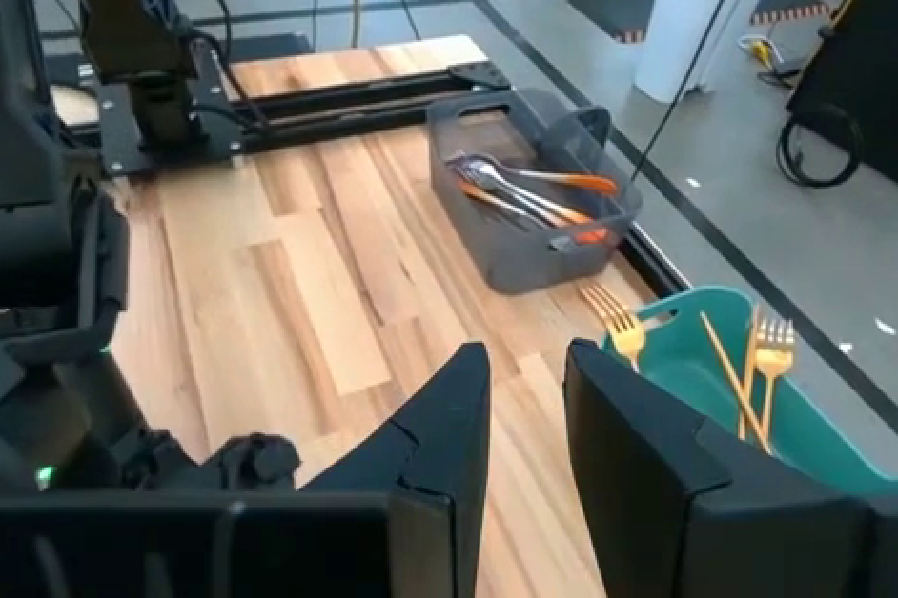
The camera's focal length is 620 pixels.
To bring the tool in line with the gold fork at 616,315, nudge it right.
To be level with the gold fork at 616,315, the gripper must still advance 29.5 centimetres.
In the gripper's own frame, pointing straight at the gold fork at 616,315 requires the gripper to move down.
